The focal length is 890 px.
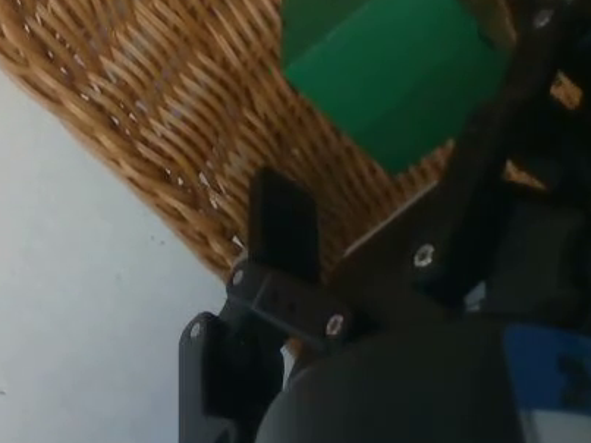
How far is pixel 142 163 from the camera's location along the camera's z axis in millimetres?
276

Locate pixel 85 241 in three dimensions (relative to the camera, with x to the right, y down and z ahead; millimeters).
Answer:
(-88, 8, 371)

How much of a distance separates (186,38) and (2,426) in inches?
9.81

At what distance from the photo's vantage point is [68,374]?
0.423 meters

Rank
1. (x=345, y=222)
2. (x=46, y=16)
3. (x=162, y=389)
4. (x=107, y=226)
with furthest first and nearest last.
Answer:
1. (x=162, y=389)
2. (x=107, y=226)
3. (x=345, y=222)
4. (x=46, y=16)

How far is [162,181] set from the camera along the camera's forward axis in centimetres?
28.0

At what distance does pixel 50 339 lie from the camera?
0.408 meters

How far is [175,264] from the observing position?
379 millimetres

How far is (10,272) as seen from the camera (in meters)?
0.382

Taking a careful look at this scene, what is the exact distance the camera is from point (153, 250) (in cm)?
37.5

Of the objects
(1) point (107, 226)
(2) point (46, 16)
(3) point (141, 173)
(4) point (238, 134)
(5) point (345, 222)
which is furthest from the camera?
(1) point (107, 226)

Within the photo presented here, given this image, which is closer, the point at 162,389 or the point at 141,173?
the point at 141,173

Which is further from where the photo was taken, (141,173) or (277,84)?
(277,84)

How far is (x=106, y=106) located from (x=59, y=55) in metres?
0.021

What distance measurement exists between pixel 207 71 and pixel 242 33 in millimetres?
17

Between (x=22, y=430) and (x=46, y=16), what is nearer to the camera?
(x=46, y=16)

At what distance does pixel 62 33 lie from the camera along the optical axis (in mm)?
258

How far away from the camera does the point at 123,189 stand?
0.354 m

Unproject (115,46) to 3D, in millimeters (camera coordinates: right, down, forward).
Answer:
(-56, -55, 275)

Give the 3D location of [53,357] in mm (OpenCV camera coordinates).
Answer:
(-113, 63, 415)

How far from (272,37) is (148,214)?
0.336ft

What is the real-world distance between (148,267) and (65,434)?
12.4 cm

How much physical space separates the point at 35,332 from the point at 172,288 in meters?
0.070
